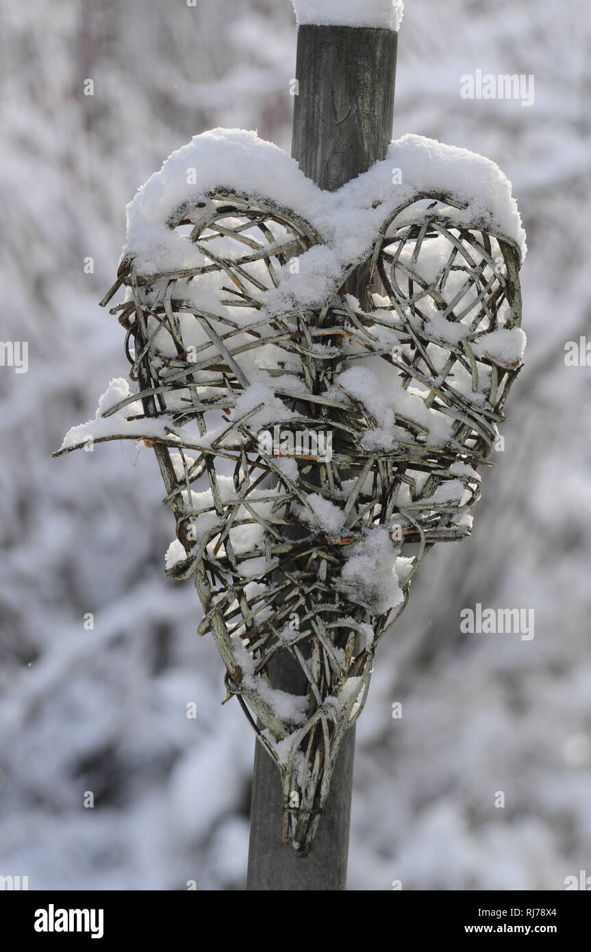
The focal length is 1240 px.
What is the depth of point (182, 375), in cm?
79.5
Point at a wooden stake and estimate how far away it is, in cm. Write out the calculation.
Pixel: (327, 159)
Opposite edges: (293, 885), (346, 32)
Apparent size = √((346 - 293)² + (885 - 32)²) = 855 px
True size ≈ 56.7 cm
Depth = focal length · true size / apparent size = 1240 · 56.7 / 855 = 82.2 cm
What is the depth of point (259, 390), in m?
0.791
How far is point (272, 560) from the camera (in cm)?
82.0
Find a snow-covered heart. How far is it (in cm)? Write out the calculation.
Pixel: (314, 404)
Opposite edges: (285, 837), (325, 192)
Apparent size = √((325 - 285)² + (837 - 192)²) = 646 px
True size ≈ 42.4 cm
Depth = focal length · true size / apparent size = 1240 · 42.4 / 646 = 81.4 cm
